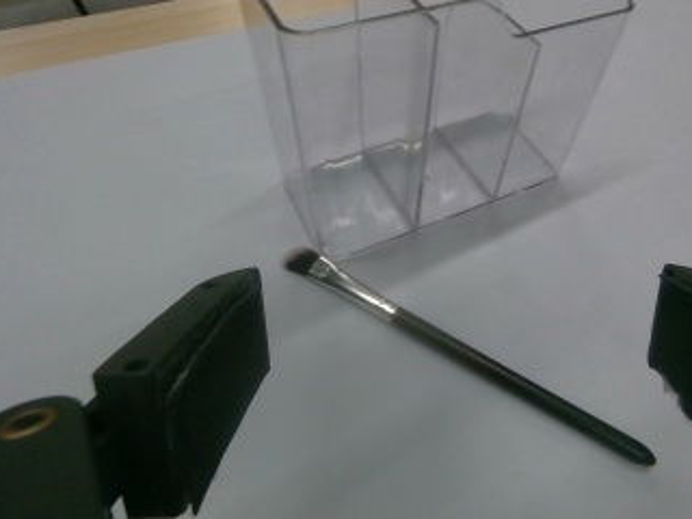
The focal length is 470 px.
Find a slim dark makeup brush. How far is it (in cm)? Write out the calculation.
Position in the image: (463, 355)
Edge pixels: (290, 254), (653, 457)
Size in pixels = sqrt((653 - 290)**2 + (457 - 254)**2) = 416 px
Physical size ~ 15.7 cm
Distance = focal length * physical size / size in pixels = 470 * 15.7 / 416 = 17.7 cm
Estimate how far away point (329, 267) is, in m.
0.199
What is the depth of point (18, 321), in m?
0.178
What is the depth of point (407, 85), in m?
0.144
